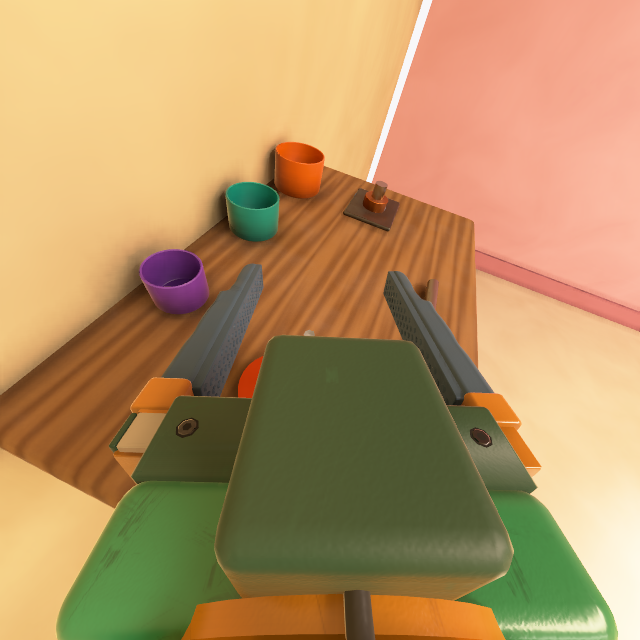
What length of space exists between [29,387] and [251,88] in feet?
1.353

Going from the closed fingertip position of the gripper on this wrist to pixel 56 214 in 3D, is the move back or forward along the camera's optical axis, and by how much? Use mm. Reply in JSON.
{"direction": "forward", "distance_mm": 24}

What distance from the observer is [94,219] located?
217mm

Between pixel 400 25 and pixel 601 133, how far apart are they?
105.1cm

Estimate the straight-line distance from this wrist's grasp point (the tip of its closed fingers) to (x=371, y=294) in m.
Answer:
0.194

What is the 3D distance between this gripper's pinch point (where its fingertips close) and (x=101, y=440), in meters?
0.215

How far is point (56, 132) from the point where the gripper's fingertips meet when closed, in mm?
210

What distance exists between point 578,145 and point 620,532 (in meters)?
1.669

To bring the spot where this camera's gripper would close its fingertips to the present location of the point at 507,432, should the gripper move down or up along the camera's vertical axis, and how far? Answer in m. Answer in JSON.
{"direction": "down", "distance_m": 0.059}

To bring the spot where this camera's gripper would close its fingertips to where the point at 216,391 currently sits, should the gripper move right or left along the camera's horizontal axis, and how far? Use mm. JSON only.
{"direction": "left", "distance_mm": 40}

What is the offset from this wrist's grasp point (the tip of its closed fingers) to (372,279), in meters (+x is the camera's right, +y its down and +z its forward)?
(0.073, -0.032, 0.200)

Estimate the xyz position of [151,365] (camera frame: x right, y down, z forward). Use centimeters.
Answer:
(-16.0, 4.3, 23.9)

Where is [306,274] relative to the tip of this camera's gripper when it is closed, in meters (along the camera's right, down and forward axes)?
(-0.022, -0.036, 0.182)

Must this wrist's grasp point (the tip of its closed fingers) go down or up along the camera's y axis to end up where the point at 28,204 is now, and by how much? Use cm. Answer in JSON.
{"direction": "up", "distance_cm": 5.3}

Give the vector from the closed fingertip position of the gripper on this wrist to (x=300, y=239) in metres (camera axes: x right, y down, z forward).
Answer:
(-0.033, -0.098, 0.225)

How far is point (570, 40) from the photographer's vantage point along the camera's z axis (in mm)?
1016

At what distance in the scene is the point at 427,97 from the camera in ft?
4.208

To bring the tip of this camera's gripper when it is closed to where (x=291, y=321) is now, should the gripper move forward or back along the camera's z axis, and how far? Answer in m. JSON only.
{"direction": "forward", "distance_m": 0.131}

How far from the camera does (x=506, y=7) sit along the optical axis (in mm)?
1014

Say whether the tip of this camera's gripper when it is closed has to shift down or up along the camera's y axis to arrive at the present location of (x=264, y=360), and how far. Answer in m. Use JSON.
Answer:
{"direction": "down", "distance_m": 0.034}
